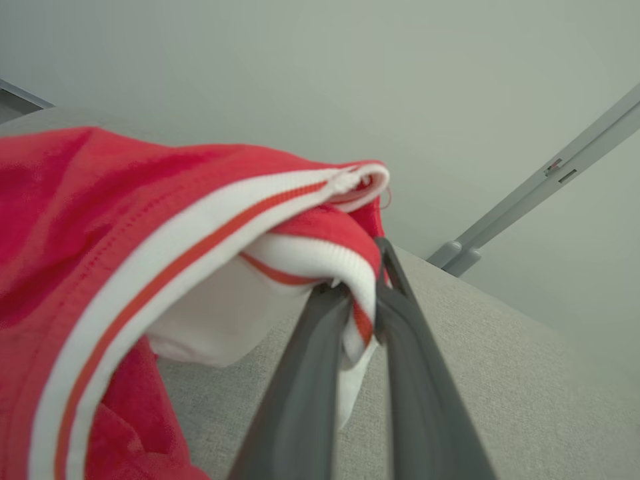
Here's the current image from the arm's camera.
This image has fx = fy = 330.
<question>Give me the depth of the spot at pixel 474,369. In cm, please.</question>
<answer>It's about 29.5cm away.</answer>
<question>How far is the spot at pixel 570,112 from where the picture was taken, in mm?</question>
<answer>About 453mm from the camera.</answer>
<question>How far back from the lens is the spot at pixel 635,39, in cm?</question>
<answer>37.2cm from the camera.</answer>
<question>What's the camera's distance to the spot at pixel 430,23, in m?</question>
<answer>0.408m, roughly.</answer>
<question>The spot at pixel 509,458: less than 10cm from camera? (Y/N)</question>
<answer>N</answer>
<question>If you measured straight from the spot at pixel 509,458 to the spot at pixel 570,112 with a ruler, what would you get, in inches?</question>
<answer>Around 19.1in.</answer>
